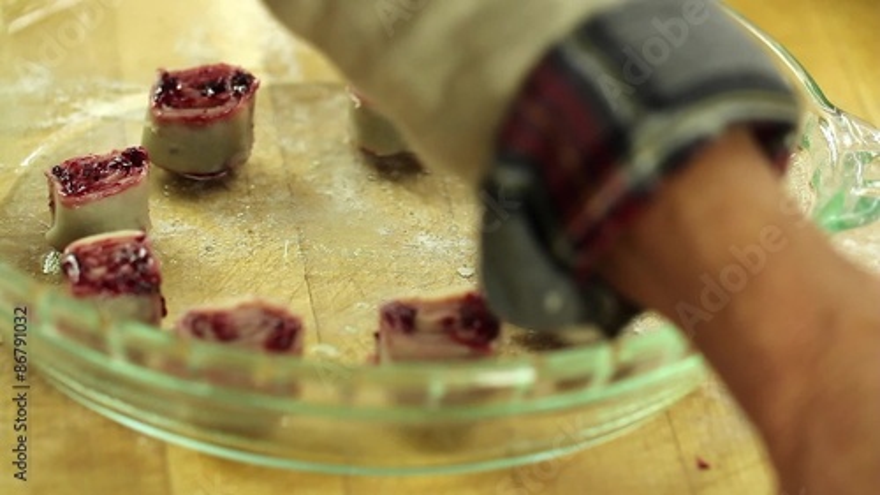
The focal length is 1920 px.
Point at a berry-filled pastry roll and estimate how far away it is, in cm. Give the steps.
Position in the image: (201, 120)
Edge pixels: (162, 168), (243, 69)
Span in the image = sqrt((243 - 162)**2 + (168 - 69)**2) = 128 px
True span ~ 4.7 cm
Distance from the camera = focal length * true span / span in the image = 1920 * 4.7 / 128 = 70.5 cm
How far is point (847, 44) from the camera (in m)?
0.808
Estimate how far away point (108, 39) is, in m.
0.771
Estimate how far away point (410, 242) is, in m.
0.698
